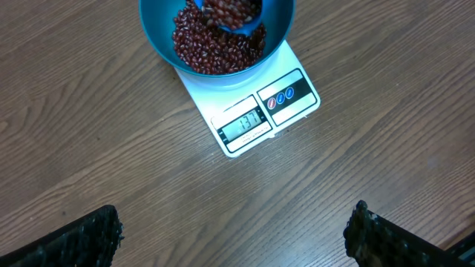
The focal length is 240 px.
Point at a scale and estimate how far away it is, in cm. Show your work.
Pixel: (253, 102)
Opposite edges: (203, 115), (298, 61)
Size in the image = √((298 - 203)² + (115 - 61)²) = 109 px
Actual size ≈ 15.2 cm
Depth = focal length · actual size / size in the image = 240 · 15.2 / 109 = 33.5 cm
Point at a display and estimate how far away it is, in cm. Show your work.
Pixel: (249, 121)
Opposite edges: (225, 135), (257, 116)
Size in the image = √((257 - 225)² + (135 - 116)²) = 37 px
Actual size ≈ 5.1 cm
Depth = focal length · actual size / size in the image = 240 · 5.1 / 37 = 33.1 cm
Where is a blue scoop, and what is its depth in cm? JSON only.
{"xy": [245, 30], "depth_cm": 30.4}
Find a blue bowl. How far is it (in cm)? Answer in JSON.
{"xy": [157, 10], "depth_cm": 28.5}
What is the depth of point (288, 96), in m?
0.33
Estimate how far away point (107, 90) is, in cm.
35.4
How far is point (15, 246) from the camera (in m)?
0.34
